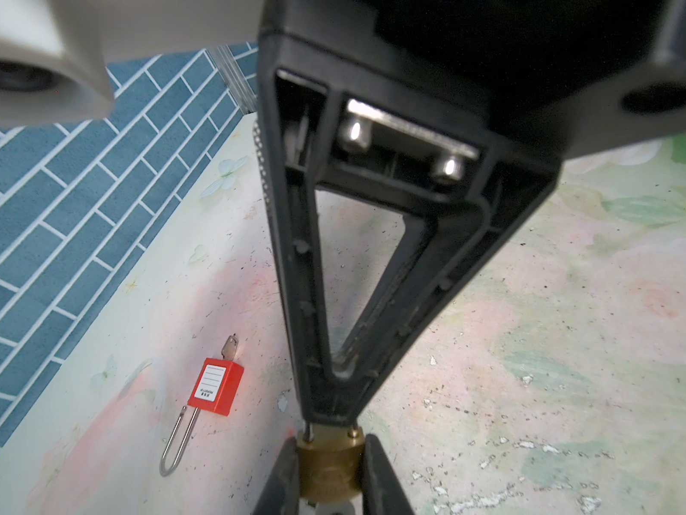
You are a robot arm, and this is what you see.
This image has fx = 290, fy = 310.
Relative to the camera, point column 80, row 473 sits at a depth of 11 inches.
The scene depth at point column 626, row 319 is 8 inches.
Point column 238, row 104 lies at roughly 29 inches from the camera.
